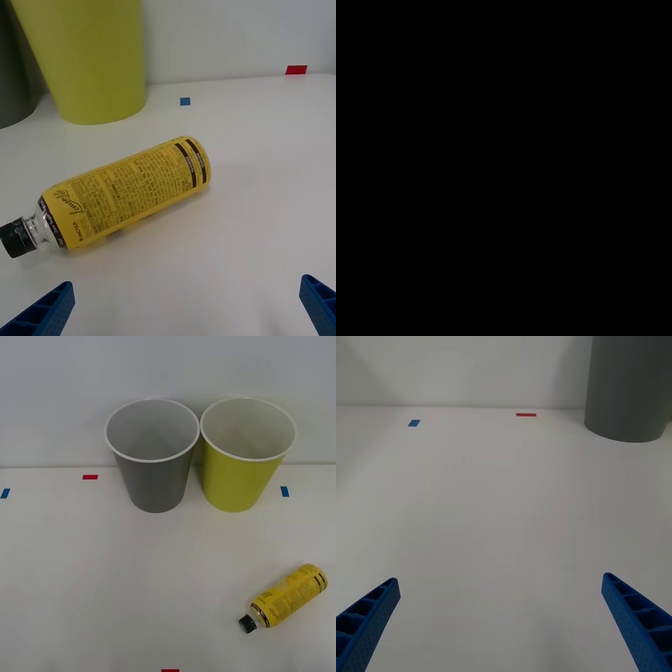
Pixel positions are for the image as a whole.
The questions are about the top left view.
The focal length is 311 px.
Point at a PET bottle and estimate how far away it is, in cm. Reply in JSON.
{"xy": [126, 190], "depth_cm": 28.6}
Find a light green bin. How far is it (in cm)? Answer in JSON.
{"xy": [83, 28], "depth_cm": 41.4}
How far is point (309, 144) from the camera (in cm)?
43.6
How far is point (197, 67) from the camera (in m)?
0.64
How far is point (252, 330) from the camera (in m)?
0.23
